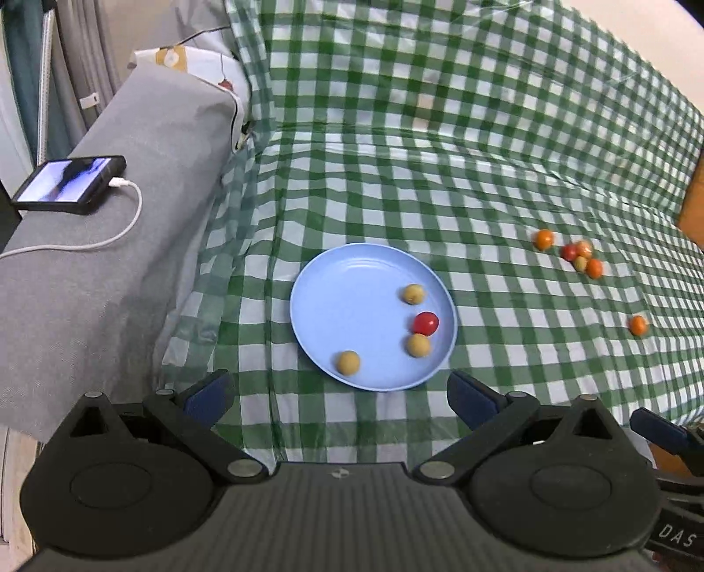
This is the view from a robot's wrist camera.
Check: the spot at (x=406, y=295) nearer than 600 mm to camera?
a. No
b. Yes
b.
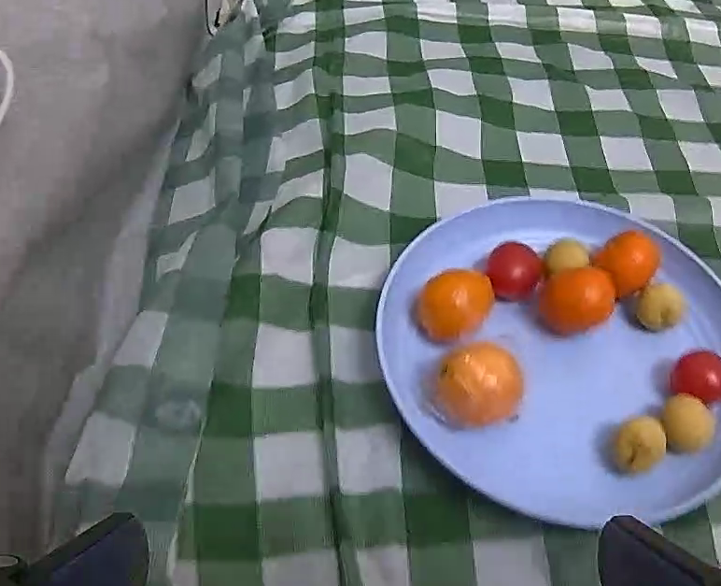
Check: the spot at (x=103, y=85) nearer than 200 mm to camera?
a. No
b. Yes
a.
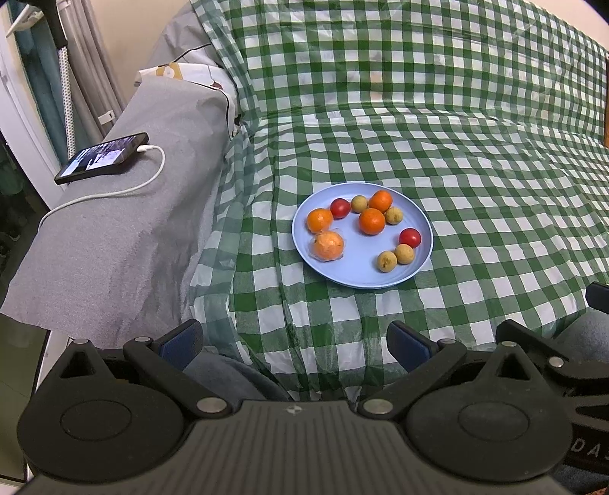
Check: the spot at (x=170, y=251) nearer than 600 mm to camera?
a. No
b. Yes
b.
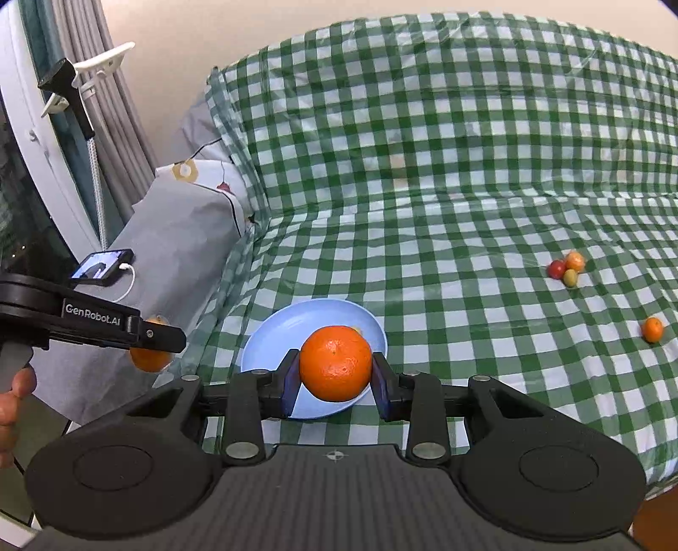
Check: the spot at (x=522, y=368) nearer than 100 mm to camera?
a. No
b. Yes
a.
